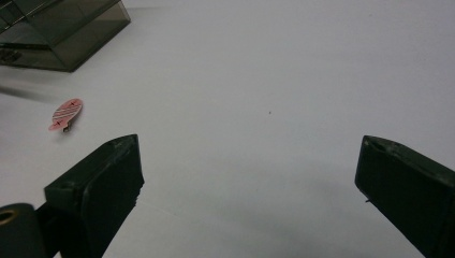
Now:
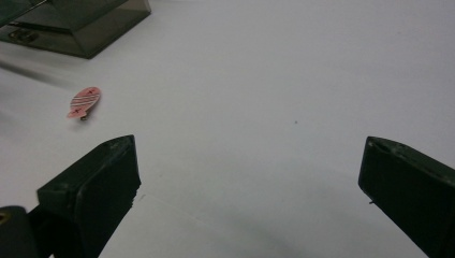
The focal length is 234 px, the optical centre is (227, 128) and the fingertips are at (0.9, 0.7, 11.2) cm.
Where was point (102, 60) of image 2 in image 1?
[84, 72]
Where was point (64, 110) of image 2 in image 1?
[47, 123]
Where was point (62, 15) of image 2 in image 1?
[40, 32]
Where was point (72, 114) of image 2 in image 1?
[54, 126]
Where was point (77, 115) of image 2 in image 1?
[59, 127]
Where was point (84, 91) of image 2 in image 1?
[66, 103]
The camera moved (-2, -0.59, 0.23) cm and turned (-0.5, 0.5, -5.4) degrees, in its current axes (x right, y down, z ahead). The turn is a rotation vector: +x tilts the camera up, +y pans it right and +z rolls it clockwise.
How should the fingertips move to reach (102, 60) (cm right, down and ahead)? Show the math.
Match in image 1: (84, 72)
Lens distortion: small
Without the rotation = (84, 72) rotated by (0.5, -0.5, 5.4) degrees = (87, 56)
Shift in x = 87 - 102 = -15 px
Pixels from centre = 87 - 227 = -140 px
Depth = (focal length * move right - pixels from centre * move ahead) / shift = (234 * (-2) - (-140) * 0.23) / (-15) = (-468 - (-32.2)) / (-15) = -435.8 / (-15) = 29.1 cm
Right of the camera = (x - centre x) * depth / focal length = (102 - 227) * 29.1 / 234 = -15.5 cm
Down from the camera = (y - centre y) * depth / focal length = (60 - 128) * 29.1 / 234 = -8.5 cm
From the fingertips = (right, down, depth) - fingertips = (-15.5, -8.5, 29.1) - (0.9, 0.7, 11.2) = (-16.4, -9.2, 17.9) cm
Between the fingers? no
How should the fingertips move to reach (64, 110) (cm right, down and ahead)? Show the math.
Match in image 1: (47, 123)
Lens distortion: small
Without the rotation = (47, 123) rotated by (0.5, -0.5, 5.4) degrees = (45, 104)
Shift in x = 45 - 64 = -19 px
Pixels from centre = 45 - 227 = -182 px
Depth = (focal length * move right - pixels from centre * move ahead) / shift = (234 * (-2) - (-182) * 0.23) / (-19) = (-468 - (-41.86)) / (-19) = -426.14 / (-19) = 22.4 cm
Right of the camera = (x - centre x) * depth / focal length = (64 - 227) * 22.4 / 234 = -15.6 cm
Down from the camera = (y - centre y) * depth / focal length = (110 - 128) * 22.4 / 234 = -1.7 cm
From the fingertips = (right, down, depth) - fingertips = (-15.6, -1.7, 22.4) - (0.9, 0.7, 11.2) = (-16.5, -2.4, 11.2) cm
Between the fingers? no
